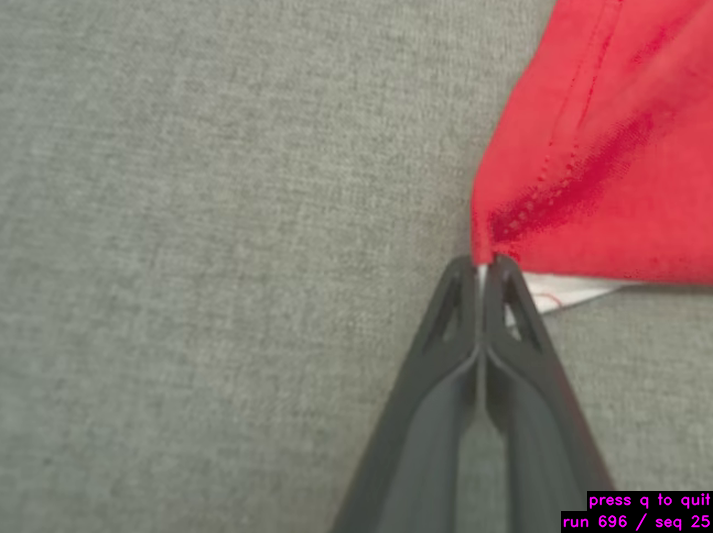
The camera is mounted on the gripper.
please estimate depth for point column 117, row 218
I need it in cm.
11.1
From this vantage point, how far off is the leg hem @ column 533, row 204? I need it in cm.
11.0
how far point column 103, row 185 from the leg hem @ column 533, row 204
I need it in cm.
8.6
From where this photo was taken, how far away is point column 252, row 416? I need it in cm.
9.6
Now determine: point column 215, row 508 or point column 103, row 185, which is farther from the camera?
point column 103, row 185
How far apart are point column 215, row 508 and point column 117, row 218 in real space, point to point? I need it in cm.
5.6
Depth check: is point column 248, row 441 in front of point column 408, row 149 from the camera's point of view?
Yep
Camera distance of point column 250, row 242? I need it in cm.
10.9
